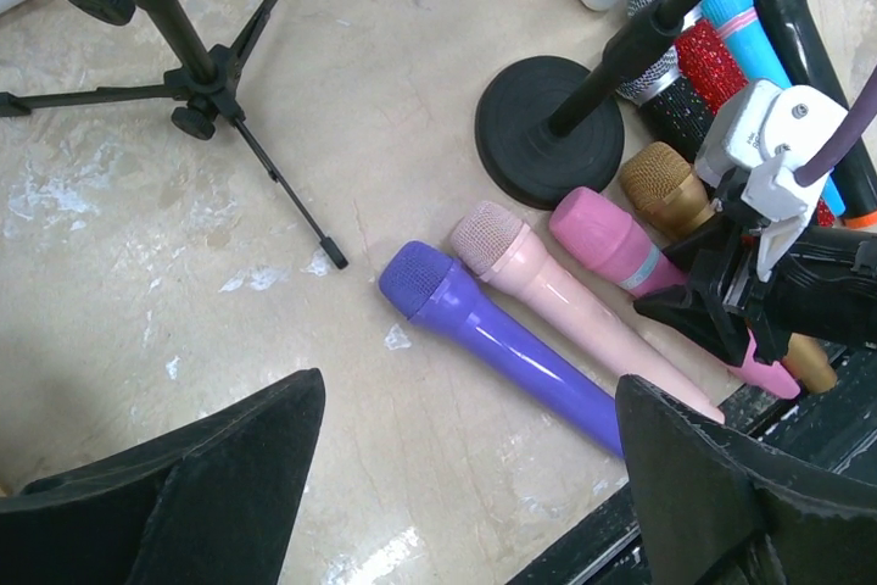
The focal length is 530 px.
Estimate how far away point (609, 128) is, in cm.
37.7
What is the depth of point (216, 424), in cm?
9.8
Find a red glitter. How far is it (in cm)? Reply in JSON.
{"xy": [709, 66], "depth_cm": 37.7}
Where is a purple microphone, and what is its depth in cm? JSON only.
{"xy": [429, 287], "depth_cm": 30.7}
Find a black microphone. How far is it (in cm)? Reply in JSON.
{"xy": [676, 115], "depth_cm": 36.9}
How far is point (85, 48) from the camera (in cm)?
31.1
